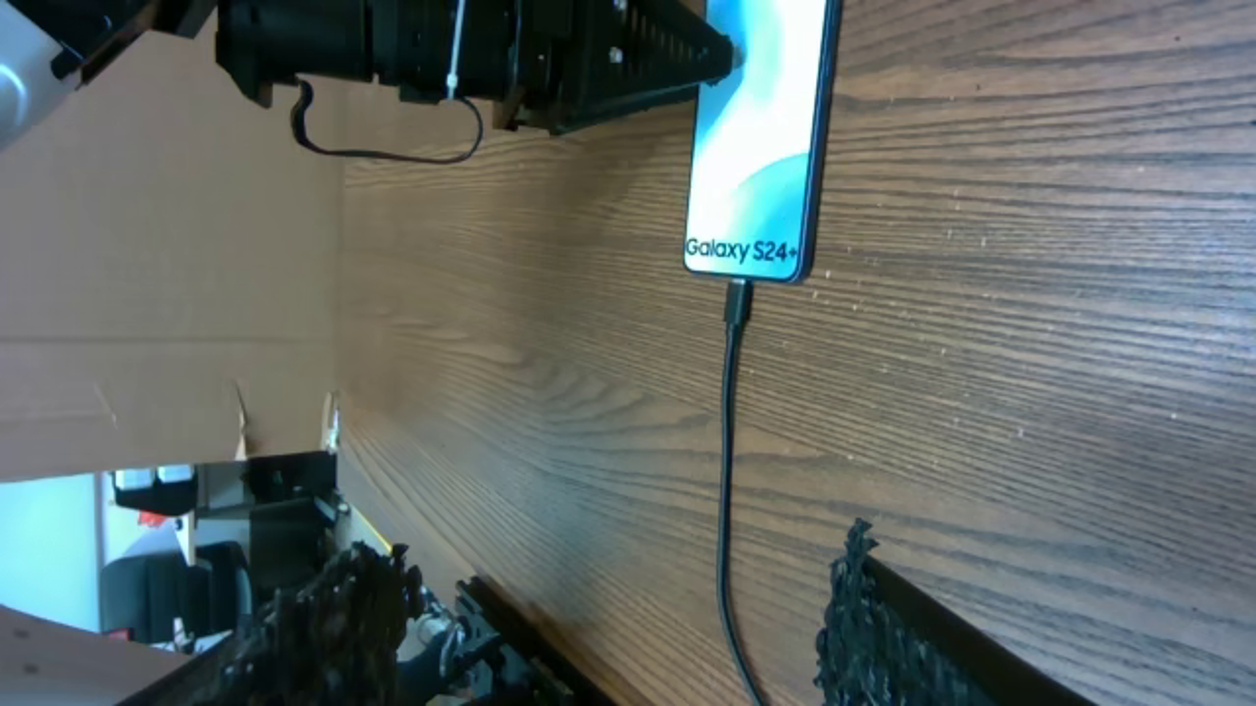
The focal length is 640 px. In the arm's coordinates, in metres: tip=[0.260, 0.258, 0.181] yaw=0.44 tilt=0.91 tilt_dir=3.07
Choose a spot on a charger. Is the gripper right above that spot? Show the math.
Charger: pixel (725, 471)
Going straight down, the gripper lands at: (1034, 440)
Error right in the picture ≈ -0.142 m
Error up in the picture ≈ -0.036 m
Picture right, in the arm's axes = (cos(yaw), sin(yaw)) = (cos(0.44), sin(0.44)) = (0.905, 0.426)
Picture up, in the arm's axes = (-sin(yaw), cos(yaw)) = (-0.426, 0.905)
Move = error right × picture right + error up × picture up = -0.142 × (0.905, 0.426) + (-0.036) × (-0.426, 0.905) = (-0.113, -0.093) m
New position = tip + move = (0.260, 0.258) + (-0.113, -0.093) = (0.147, 0.165) m
Distance to move = √((-0.113)² + (-0.093)²) = 0.146 m
Lined up (within 0.02 m)? 0.146 ≥ 0.02, so no
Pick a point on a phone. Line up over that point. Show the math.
Phone: pixel (764, 138)
Going straight down, the gripper lands at: (1034, 440)
Error right in the picture ≈ -0.111 m
Error up in the picture ≈ 0.126 m
Picture right, in the arm's axes = (cos(yaw), sin(yaw)) = (cos(0.44), sin(0.44)) = (0.905, 0.426)
Picture up, in the arm's axes = (-sin(yaw), cos(yaw)) = (-0.426, 0.905)
Move = error right × picture right + error up × picture up = -0.111 × (0.905, 0.426) + 0.126 × (-0.426, 0.905) = (-0.154, 0.067) m
New position = tip + move = (0.260, 0.258) + (-0.154, 0.067) = (0.106, 0.325) m
Distance to move = √((-0.154)² + 0.067²) = 0.168 m
Lined up already (within 0.02 m)? 0.168 ≥ 0.02, so no
